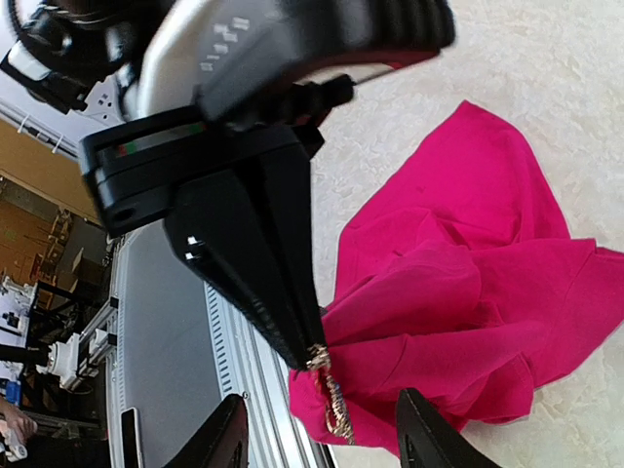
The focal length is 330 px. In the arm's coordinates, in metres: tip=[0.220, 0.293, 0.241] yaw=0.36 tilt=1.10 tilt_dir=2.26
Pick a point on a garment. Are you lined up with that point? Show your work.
Garment: pixel (471, 302)
Going straight down, the gripper lands at: (350, 407)
Error right in the picture: about 0.042 m
Error up in the picture: about 0.058 m
Picture right, in the arm's axes = (cos(yaw), sin(yaw)) = (cos(0.36), sin(0.36)) = (0.936, 0.352)
Picture up, in the arm's axes = (-sin(yaw), cos(yaw)) = (-0.352, 0.936)
Move = error right * picture right + error up * picture up = 0.042 * (0.936, 0.352) + 0.058 * (-0.352, 0.936) = (0.019, 0.069) m
Target = tip + move = (0.220, 0.293) + (0.019, 0.069) = (0.239, 0.362) m
Distance to move = sqrt(0.019^2 + 0.069^2) = 0.072 m
Lined up (within 0.02 m)? 0.072 >= 0.02, so no
